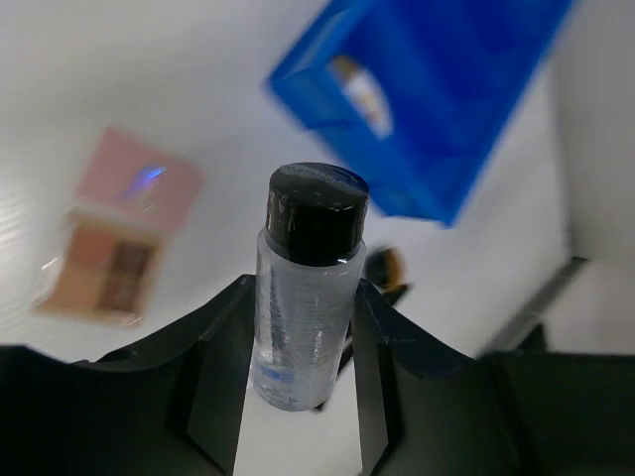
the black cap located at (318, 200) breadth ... 1 inch
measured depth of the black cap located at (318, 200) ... 4 inches
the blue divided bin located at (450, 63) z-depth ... 16 inches
